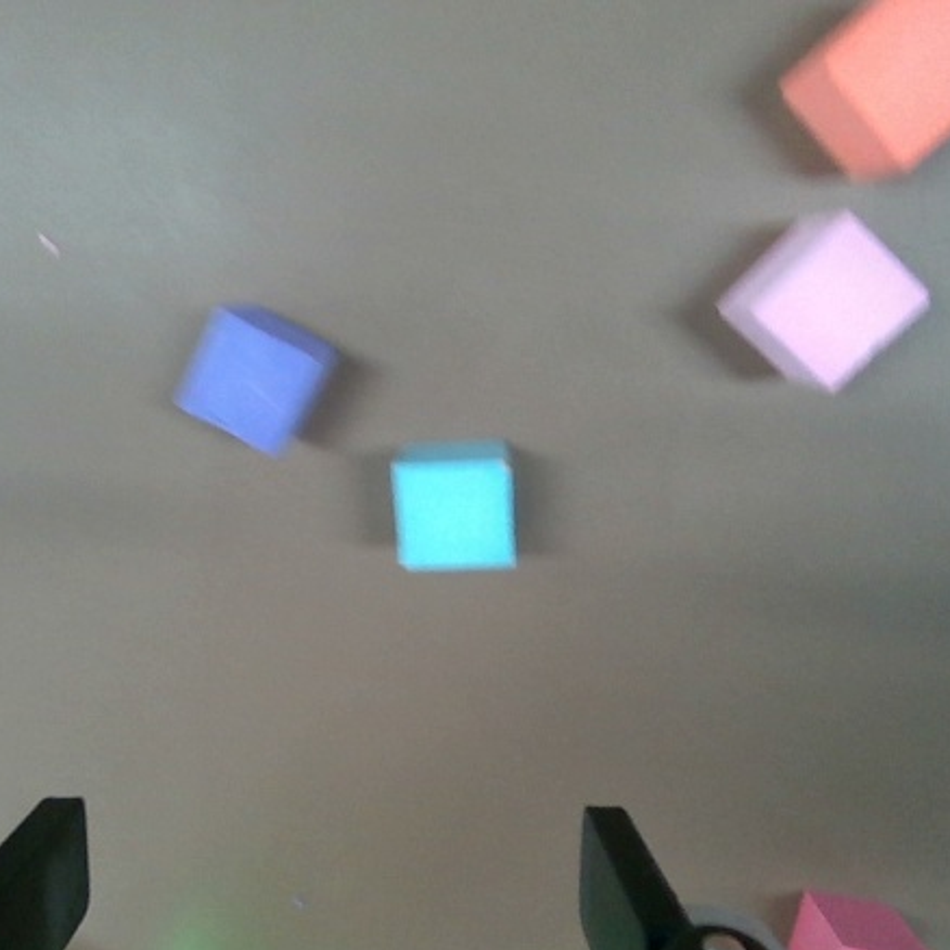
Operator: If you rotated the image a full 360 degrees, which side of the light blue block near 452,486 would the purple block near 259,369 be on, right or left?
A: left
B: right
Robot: A
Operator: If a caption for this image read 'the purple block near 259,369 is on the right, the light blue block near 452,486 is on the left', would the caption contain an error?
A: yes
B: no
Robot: A
